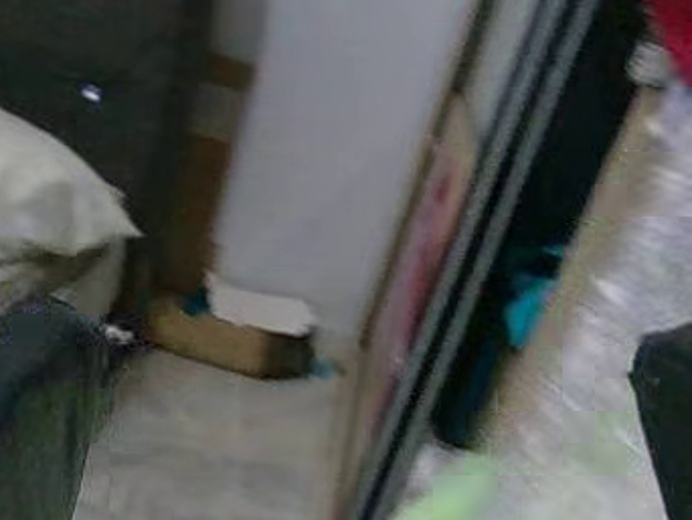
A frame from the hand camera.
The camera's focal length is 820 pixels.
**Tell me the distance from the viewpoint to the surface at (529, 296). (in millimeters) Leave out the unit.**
1004

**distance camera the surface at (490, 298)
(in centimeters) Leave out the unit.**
98.7

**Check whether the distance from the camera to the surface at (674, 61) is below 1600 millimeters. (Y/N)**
Y

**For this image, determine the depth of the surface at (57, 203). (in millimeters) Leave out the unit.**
1063

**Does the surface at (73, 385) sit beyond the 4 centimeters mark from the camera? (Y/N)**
Y

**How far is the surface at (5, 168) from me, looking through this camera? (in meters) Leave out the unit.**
1.015

